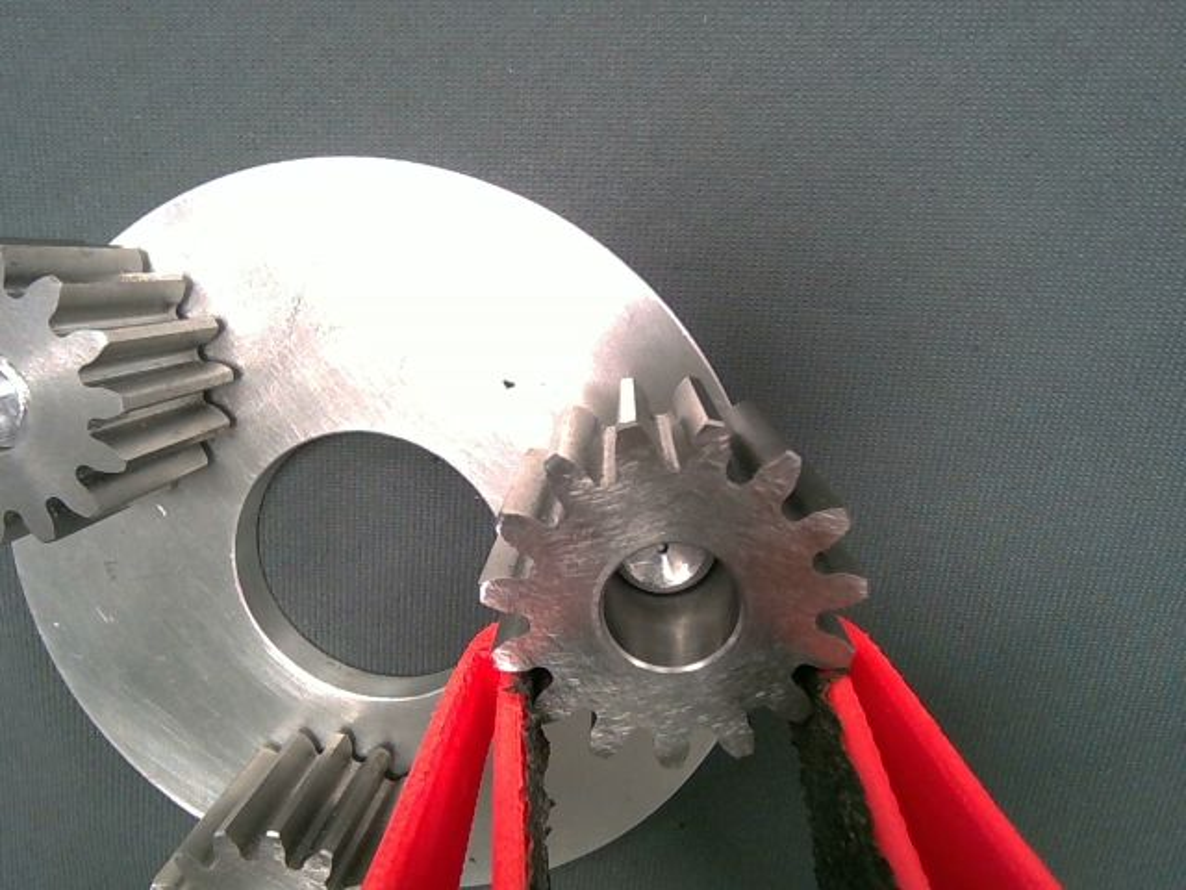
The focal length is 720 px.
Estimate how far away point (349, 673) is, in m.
0.138
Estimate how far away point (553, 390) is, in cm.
11.6
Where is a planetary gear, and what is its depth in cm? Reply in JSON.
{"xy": [653, 573], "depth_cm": 8.7}
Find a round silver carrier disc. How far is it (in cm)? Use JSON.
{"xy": [384, 295], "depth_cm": 11.4}
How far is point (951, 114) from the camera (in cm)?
10.8
